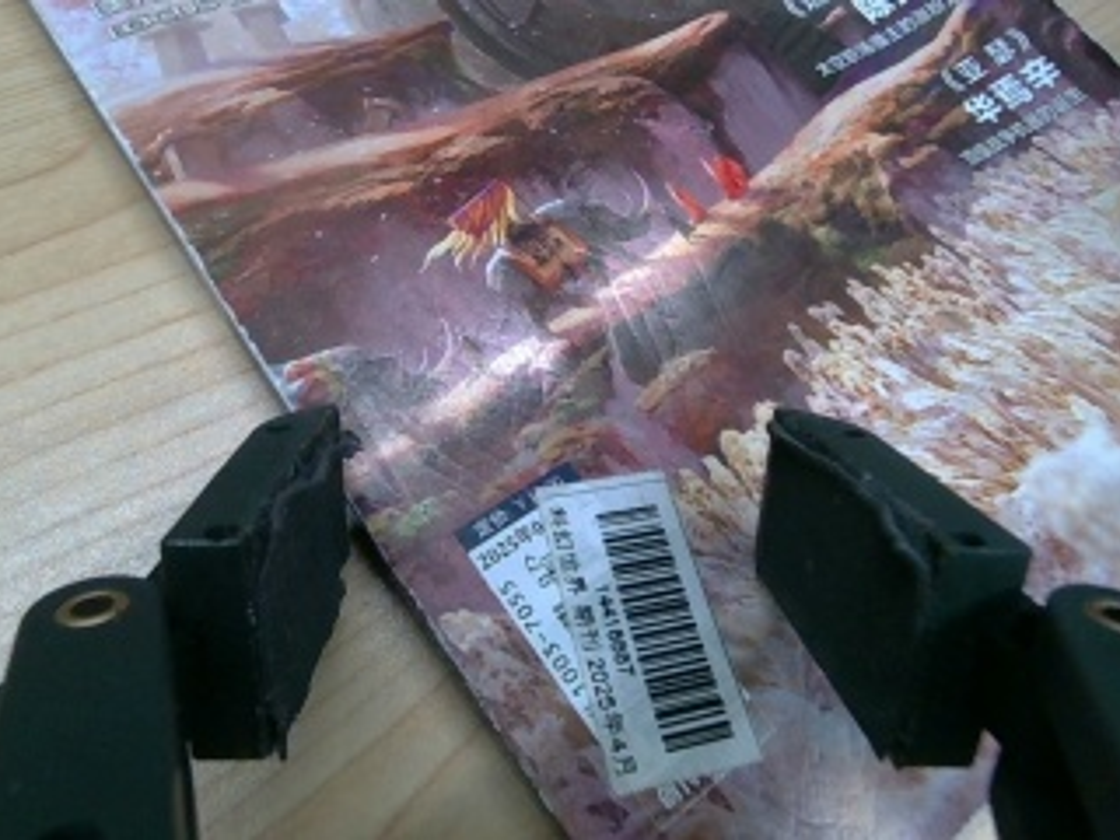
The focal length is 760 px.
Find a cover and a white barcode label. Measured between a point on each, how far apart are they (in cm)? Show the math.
Cover: at (579, 225), depth ~ 13.6 cm
White barcode label: at (666, 708), depth ~ 10.1 cm
Offset in the image plane ~ 7.4 cm
Depth offset = 13.6 - 10.1 = 3.5 cm
Distance = sqrt(offset in the image plane**2 + depth offset**2) = sqrt(7.4**2 + 3.5**2) = 8.2 cm
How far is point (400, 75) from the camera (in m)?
0.150
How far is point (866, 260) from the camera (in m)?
0.140
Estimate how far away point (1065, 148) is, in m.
0.157
